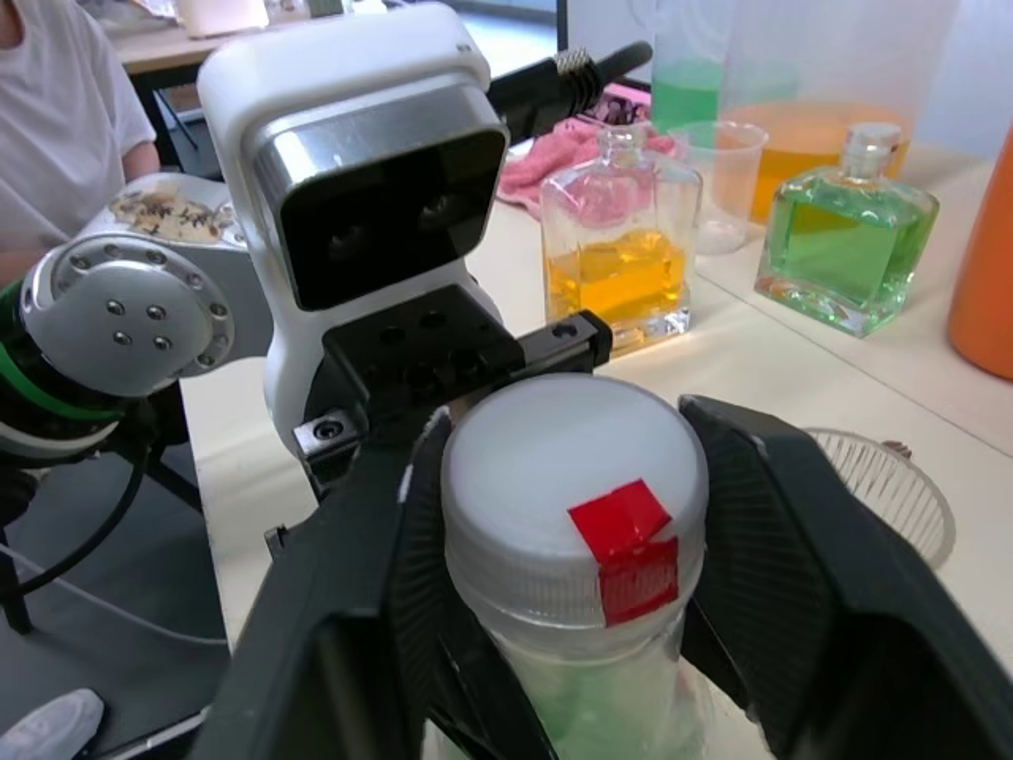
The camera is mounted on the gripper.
Query: Teleop here, how wide is the cap located at (x=572, y=485) so I can set the jaws? Tell me briefly.
Result: That'd be about 0.033 metres.
Query: Work out how far the cap located at (x=572, y=485) is from the camera's viewpoint. Tell me briefly.
Result: 0.080 metres from the camera.
